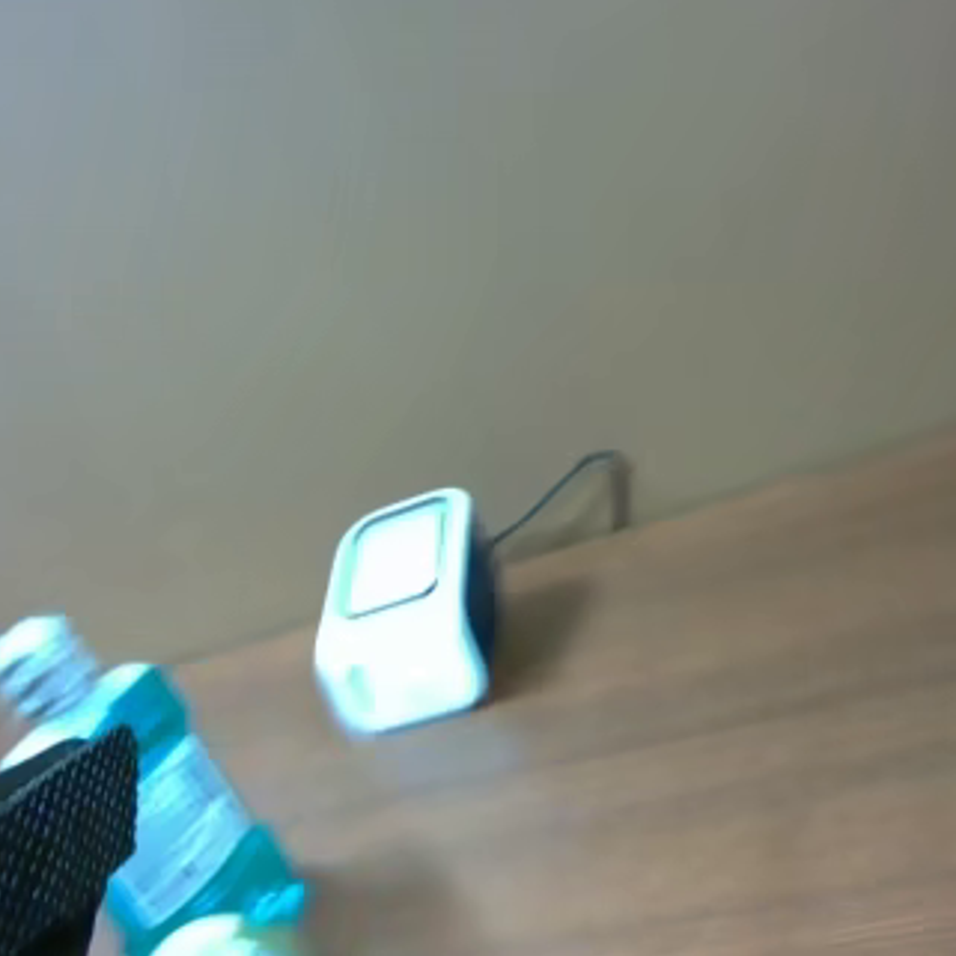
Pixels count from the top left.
The lateral offset of the bottle at (x=209, y=868) from the gripper fingertips is 16.3 cm to the left.
From the wrist cam's viewpoint, getting the tool on the bottle at (x=209, y=868) means going down.
